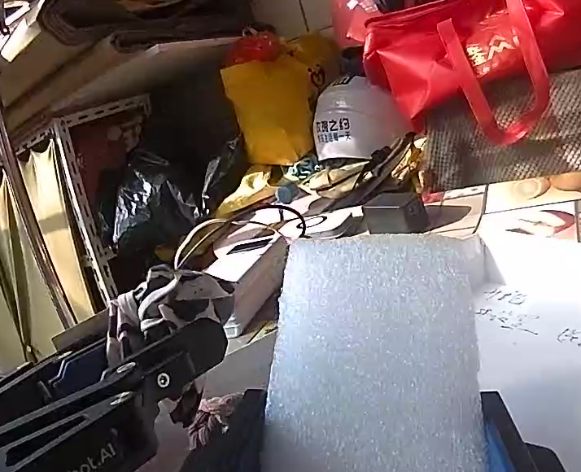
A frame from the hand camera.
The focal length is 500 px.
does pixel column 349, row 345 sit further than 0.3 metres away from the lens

no

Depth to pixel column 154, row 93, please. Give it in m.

1.25 metres or so.

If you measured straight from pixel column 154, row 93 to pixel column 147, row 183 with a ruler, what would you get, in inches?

approx 13 inches

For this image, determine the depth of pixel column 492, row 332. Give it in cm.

Close to 30 centimetres.

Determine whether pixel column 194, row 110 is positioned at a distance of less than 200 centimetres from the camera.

yes

